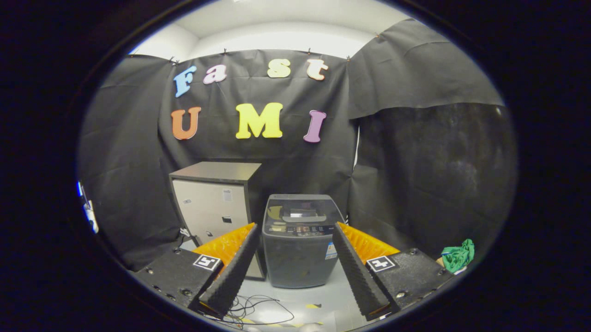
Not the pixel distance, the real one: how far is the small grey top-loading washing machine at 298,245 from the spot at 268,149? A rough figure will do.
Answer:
83 cm
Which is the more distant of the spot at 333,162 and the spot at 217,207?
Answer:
The spot at 333,162
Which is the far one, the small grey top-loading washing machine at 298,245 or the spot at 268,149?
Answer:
The spot at 268,149
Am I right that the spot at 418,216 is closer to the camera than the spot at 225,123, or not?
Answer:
Yes
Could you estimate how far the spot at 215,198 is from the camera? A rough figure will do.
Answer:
52 cm
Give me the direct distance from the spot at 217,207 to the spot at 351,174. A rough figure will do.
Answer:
102 cm
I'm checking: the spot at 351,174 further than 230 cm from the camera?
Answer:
No
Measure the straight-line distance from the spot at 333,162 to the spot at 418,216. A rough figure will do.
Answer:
83 cm
